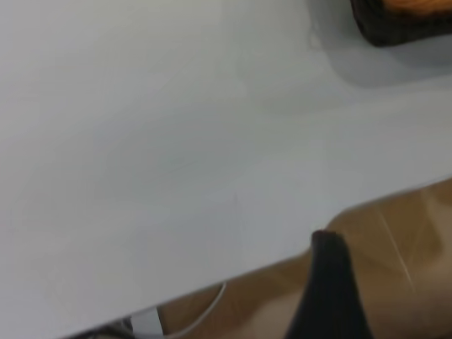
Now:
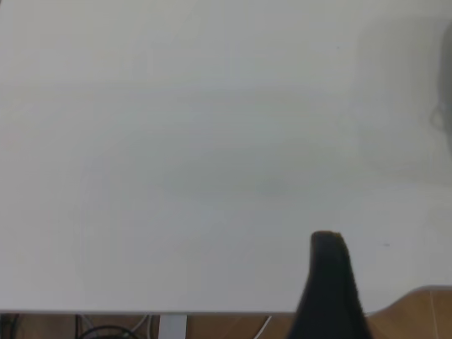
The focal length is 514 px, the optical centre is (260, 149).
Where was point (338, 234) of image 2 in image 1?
[250, 185]
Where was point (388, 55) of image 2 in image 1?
out of view
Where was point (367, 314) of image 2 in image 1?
[297, 252]
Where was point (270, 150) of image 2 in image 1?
[158, 123]
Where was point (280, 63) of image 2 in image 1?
[140, 26]
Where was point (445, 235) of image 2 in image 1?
[349, 152]
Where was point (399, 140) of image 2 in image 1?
[283, 73]
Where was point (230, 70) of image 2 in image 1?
[88, 49]
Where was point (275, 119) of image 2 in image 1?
[153, 89]
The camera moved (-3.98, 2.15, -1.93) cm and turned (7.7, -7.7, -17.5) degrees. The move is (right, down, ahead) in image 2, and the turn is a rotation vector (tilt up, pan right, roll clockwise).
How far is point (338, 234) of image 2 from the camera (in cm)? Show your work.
Same point in image 1: (250, 185)
Lens distortion: small
With the camera's turn undone = (250, 185) rotated by (-7.7, 7.7, 17.5) degrees = (297, 261)
Parallax in x = 297 − 338 = -41 px
Pixels from centre = 297 − 260 = 37 px
Depth = (focal length × move right − pixels from centre × move ahead) ÷ parallax = (514 × (-3.98) − 37 × (-1.93)) ÷ (-41) = (-2045.72 − (-71.41)) ÷ (-41) = -1974.31 ÷ (-41) = 48.2 cm
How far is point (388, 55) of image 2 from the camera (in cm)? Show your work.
Same point in image 1: out of view, so can't triangulate
Depth ≈ 57.4 cm
